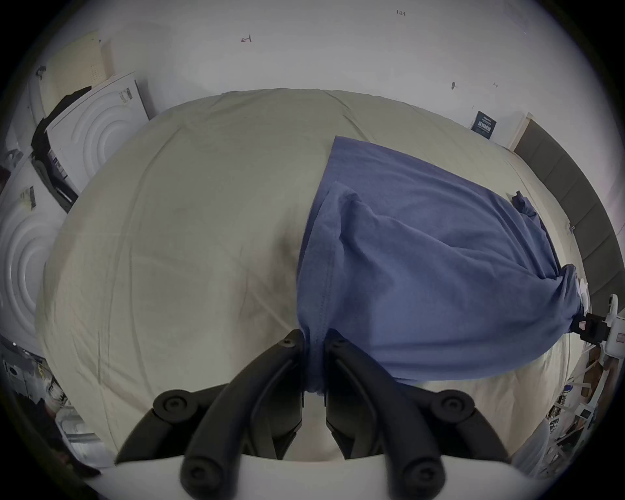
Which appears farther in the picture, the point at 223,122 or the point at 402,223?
the point at 223,122

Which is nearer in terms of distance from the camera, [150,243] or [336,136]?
[150,243]

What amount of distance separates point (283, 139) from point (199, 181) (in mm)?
159

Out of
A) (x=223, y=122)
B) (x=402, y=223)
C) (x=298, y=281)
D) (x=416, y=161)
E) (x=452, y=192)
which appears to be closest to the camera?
(x=298, y=281)

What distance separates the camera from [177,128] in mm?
353

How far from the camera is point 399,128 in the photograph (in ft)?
1.15

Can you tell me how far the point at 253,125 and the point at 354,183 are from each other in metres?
0.27

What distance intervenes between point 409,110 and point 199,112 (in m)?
0.72

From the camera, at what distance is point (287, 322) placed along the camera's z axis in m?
0.14

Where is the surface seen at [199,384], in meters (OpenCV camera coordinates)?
(-0.097, 0.114, 0.111)

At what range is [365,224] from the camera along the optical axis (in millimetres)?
175

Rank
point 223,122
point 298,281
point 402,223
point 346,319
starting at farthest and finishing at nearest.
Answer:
point 223,122
point 402,223
point 298,281
point 346,319

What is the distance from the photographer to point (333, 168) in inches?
9.41

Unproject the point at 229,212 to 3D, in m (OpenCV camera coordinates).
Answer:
(-0.097, -0.045, 0.199)

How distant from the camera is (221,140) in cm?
29.0

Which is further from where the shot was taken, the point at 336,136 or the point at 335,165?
the point at 336,136

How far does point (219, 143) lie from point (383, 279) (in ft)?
1.15

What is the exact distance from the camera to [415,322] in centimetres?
13.4

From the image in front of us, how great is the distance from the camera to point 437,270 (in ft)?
0.51

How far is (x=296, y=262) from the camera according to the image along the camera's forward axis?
171 millimetres

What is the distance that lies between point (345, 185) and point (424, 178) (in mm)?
133

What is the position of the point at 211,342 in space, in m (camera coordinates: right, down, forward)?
(-0.087, 0.078, 0.131)

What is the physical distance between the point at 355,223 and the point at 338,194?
0.04 meters
